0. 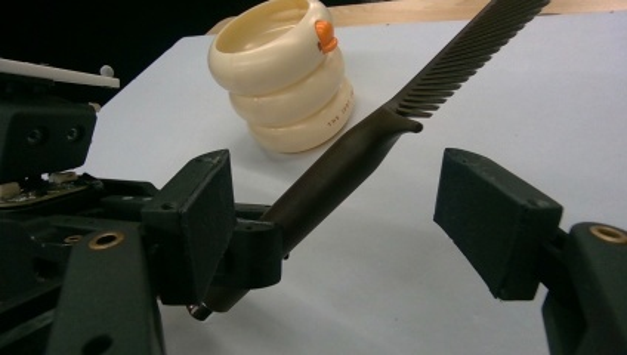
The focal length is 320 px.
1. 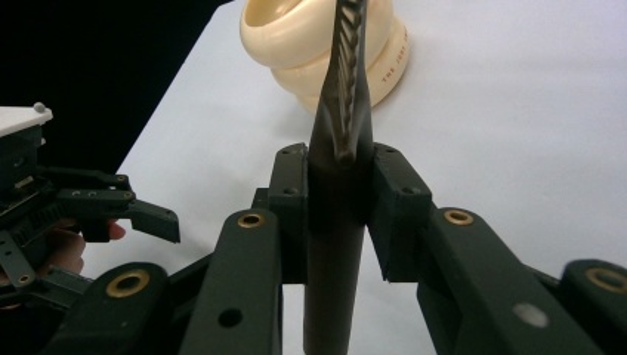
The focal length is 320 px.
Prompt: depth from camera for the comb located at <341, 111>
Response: 86 millimeters.

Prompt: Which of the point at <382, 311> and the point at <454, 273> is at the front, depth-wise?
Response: The point at <454, 273>.

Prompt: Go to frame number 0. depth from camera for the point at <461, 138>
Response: 240 millimeters.

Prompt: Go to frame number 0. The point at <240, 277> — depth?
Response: 117 millimeters.

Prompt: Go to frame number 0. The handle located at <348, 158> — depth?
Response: 116 millimeters.

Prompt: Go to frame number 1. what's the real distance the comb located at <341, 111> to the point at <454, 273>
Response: 48 millimeters.

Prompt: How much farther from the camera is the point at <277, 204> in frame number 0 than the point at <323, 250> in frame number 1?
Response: 26 millimeters.

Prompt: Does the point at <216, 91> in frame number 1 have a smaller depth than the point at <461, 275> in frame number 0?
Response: No.

